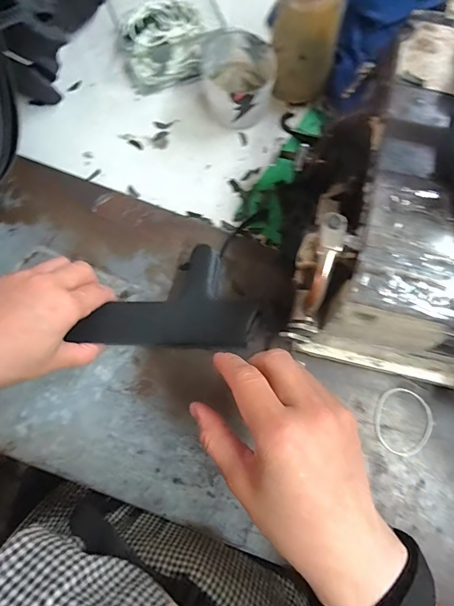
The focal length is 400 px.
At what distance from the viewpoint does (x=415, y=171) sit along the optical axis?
0.812ft

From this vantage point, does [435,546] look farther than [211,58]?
No

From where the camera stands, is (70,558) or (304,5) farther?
(304,5)

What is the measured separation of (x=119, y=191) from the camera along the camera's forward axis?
0.387 m

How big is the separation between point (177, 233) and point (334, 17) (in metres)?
0.230

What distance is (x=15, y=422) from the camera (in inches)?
13.20

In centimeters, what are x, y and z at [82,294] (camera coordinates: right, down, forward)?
(-10.7, -0.6, 29.4)

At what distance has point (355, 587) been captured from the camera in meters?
0.189

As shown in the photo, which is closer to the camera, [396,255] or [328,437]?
[328,437]

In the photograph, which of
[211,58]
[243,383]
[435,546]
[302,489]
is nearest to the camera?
[302,489]

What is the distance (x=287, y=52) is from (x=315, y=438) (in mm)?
342

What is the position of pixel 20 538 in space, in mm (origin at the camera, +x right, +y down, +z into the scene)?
(-103, 117, 198)

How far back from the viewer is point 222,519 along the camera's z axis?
0.325m

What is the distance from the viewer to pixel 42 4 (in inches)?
13.04

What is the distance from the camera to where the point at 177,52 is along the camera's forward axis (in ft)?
1.339

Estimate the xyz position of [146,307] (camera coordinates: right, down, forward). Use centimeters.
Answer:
(-7.0, 0.3, 34.3)

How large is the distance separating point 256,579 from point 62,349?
0.227 meters

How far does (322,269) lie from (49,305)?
7.19 inches

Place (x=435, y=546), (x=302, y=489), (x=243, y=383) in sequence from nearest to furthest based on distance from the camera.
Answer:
(x=302, y=489) < (x=243, y=383) < (x=435, y=546)

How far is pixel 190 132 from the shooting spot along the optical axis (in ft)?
1.325

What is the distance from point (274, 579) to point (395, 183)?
0.302 m

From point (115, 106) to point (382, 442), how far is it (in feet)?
1.356

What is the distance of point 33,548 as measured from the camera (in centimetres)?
19.6
